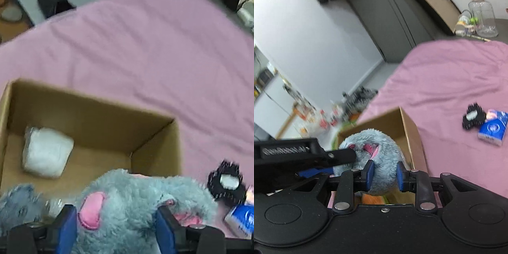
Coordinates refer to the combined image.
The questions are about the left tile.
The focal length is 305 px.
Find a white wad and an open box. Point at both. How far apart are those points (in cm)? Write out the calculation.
White wad: pixel (47, 152), depth ≈ 27.3 cm
Open box: pixel (163, 150), depth ≈ 28.2 cm
Difference in the image plane ≈ 10.7 cm
Depth difference = 28.2 − 27.3 = 0.9 cm
Distance = √(difference in the image plane² + depth difference²) = √(10.7² + 0.9²) = 10.7 cm
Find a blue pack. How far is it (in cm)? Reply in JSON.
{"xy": [251, 217], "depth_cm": 34.6}
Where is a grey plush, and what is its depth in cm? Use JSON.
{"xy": [137, 219], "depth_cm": 14.9}
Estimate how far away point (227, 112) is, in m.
0.451
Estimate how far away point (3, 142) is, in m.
0.241
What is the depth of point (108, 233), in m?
0.149
